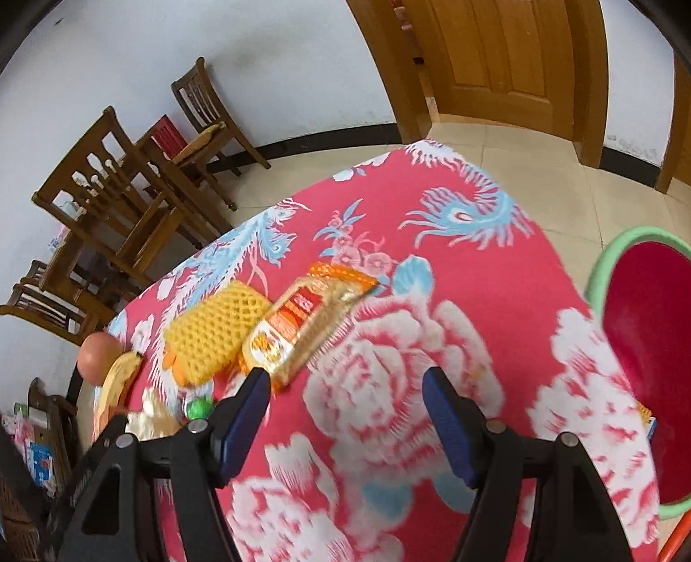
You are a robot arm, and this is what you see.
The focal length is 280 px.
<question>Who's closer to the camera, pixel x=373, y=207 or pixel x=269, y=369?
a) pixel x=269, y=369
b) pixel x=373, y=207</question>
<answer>a</answer>
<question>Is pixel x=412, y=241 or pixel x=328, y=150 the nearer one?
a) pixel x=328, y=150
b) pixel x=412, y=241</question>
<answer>b</answer>
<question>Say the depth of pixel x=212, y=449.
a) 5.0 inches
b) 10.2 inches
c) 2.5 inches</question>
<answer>c</answer>
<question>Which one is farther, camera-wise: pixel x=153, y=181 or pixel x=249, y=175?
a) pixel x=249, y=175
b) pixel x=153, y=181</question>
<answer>a</answer>
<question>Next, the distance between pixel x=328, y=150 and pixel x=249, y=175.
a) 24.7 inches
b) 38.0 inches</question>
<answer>a</answer>
